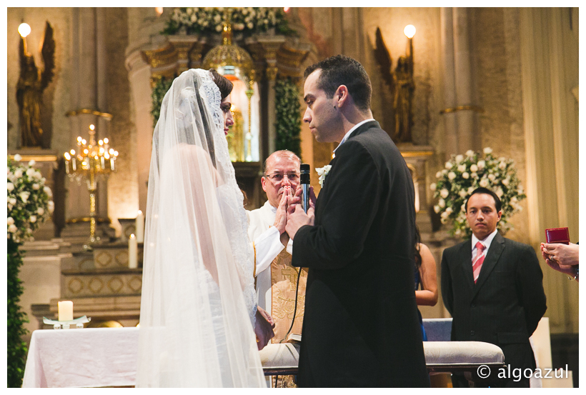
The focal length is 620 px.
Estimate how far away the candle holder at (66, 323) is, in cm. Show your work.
Edge pixels: (43, 322), (90, 320)
Physical size ≈ 35.3 cm
Size in the image = √((90 - 43)² + (322 - 320)²) = 47 px
Depth = focal length × physical size / size in the image = 620 × 35.3 / 47 = 465.7 cm
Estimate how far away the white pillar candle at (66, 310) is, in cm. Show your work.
Edge pixels: (65, 300), (65, 321)
Physical size ≈ 15.3 cm
Size in the image = 321 - 300 = 21 px
Depth = focal length × physical size / size in the image = 620 × 15.3 / 21 = 451.7 cm
